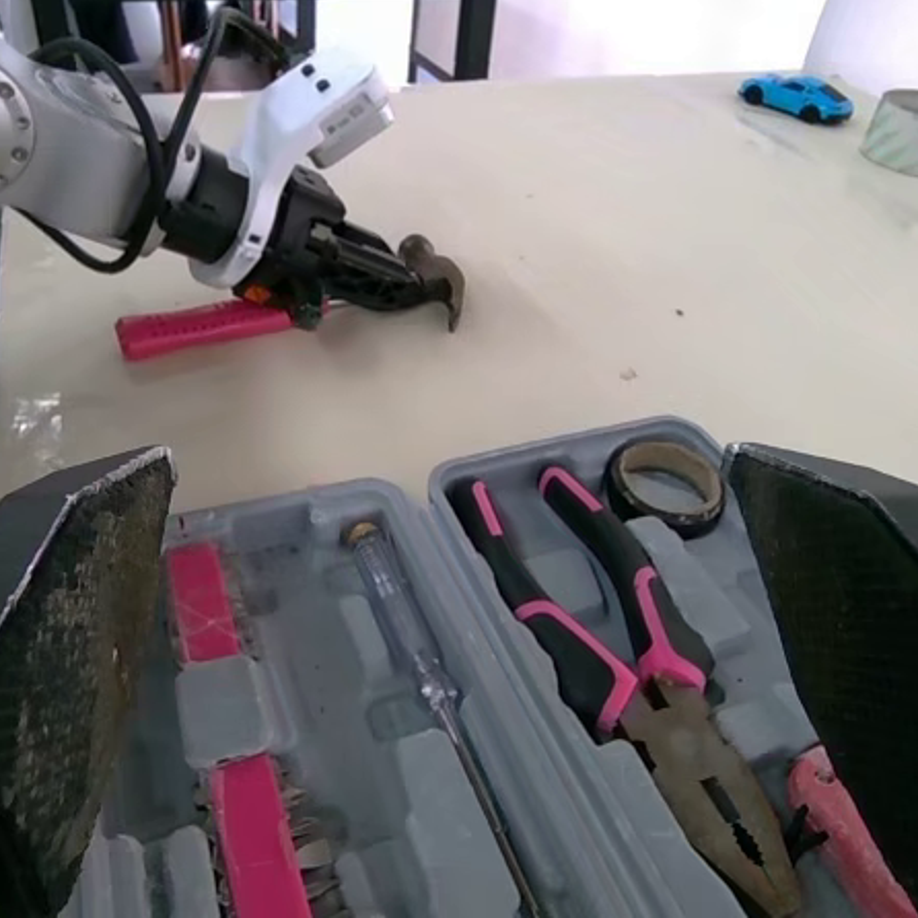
(1) Compared to 9 cm, is the black tape roll near (676, 460) wider?
Solution: no
(2) how far away is the black tape roll near (676, 460) from the camera in this shot
Solution: The black tape roll near (676, 460) sits about 30.7 cm away.
